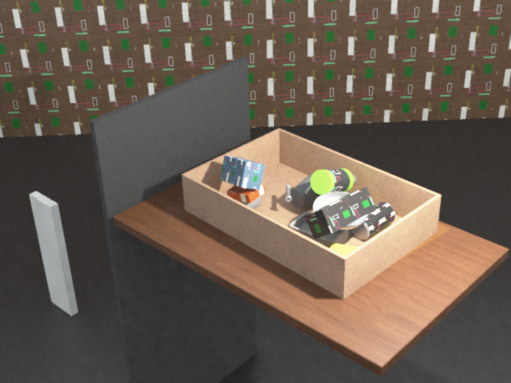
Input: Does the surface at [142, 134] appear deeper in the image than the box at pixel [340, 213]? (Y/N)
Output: Y
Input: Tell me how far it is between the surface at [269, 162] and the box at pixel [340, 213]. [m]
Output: 0.6
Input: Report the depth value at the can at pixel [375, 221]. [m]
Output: 2.1
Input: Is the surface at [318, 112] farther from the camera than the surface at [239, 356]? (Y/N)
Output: Y
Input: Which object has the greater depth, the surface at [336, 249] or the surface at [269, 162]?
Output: surface at [269, 162]
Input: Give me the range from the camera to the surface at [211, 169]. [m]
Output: 2.3
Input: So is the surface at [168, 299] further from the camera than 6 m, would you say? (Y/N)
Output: N
